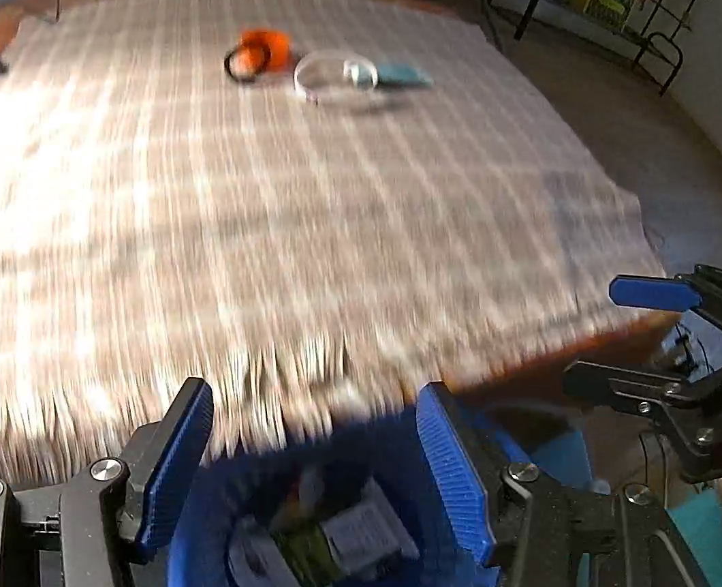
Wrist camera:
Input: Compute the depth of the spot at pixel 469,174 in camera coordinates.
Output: The camera is 0.325 m from the spot at pixel 469,174.
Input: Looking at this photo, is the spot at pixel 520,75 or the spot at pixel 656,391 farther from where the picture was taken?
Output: The spot at pixel 520,75, by depth.
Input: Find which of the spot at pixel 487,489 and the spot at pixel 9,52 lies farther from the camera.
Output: Looks like the spot at pixel 9,52.
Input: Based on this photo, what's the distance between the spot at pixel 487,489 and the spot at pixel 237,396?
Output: They're about 0.143 m apart.
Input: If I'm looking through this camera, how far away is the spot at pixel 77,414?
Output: Somewhere near 0.160 m.
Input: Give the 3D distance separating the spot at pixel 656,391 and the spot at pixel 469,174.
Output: About 0.238 m apart.
